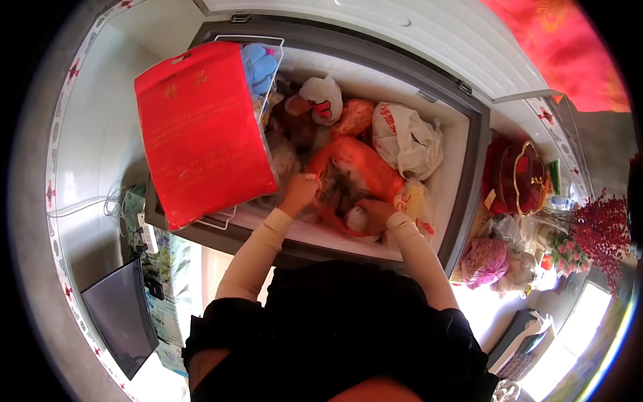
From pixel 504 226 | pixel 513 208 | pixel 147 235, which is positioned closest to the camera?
pixel 513 208

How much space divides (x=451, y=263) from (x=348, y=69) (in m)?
0.561

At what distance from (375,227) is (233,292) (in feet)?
1.178

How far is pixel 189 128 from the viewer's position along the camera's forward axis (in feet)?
1.058

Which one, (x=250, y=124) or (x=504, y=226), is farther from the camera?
(x=504, y=226)

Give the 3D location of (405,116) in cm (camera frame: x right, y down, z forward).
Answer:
(19.4, -23.2, 47.9)

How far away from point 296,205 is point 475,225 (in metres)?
0.690

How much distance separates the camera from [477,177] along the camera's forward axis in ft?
1.430

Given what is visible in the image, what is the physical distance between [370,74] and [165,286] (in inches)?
48.58

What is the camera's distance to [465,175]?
1.467 ft

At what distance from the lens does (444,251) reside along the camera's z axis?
18.44 inches

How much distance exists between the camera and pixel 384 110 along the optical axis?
19.93 inches

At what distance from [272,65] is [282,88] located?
0.129 meters

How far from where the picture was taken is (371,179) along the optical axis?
20.84 inches

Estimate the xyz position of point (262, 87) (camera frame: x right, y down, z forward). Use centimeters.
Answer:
(-16.1, -27.6, 40.9)

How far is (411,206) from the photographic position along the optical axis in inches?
20.69

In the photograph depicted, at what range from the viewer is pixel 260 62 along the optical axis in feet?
1.214

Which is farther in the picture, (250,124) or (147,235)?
(147,235)

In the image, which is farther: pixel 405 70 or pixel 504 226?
pixel 504 226

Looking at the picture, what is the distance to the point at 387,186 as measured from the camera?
0.540 meters

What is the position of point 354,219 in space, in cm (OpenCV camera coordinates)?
(6.0, 3.6, 53.0)

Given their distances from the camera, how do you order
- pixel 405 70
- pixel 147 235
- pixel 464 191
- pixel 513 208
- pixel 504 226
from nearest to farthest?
pixel 405 70, pixel 464 191, pixel 513 208, pixel 504 226, pixel 147 235

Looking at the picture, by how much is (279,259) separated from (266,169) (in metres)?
0.196
